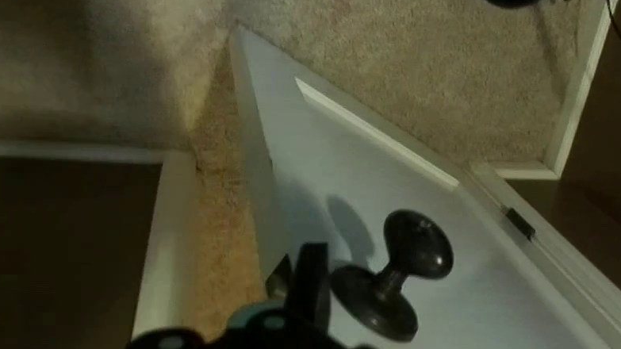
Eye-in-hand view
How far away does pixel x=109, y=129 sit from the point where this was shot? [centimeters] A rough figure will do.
126
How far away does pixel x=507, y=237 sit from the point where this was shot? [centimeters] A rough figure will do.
93
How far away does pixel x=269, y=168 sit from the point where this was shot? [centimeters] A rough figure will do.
51
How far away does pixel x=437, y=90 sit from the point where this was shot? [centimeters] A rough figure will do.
133
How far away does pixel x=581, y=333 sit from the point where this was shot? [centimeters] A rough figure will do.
71
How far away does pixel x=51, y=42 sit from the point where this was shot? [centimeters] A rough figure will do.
118
